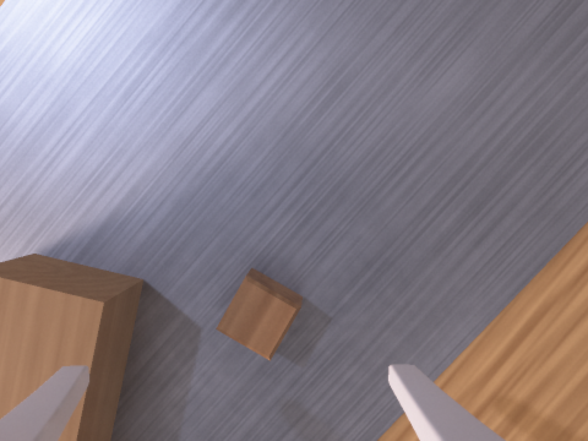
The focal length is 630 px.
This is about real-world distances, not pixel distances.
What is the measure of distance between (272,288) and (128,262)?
6.2 cm

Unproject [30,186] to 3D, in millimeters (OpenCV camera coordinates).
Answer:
(-106, -14, 247)

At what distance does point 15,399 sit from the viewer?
0.204 meters

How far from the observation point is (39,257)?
243mm

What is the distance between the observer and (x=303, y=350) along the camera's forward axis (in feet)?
0.812

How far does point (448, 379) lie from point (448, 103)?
10.5 cm

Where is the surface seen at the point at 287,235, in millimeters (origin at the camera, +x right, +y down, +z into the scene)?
(-3, 6, 245)

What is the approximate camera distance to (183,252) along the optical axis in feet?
0.809

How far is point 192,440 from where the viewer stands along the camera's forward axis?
0.825 ft

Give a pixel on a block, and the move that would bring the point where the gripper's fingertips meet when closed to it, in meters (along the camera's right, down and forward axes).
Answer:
(260, 314), offset (0.002, -0.006, 0.064)

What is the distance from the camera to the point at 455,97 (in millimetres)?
239

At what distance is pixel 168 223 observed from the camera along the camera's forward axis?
24.6 centimetres

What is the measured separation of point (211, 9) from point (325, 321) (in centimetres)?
12.8

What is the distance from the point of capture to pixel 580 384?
24.6 cm

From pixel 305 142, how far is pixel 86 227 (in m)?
0.093
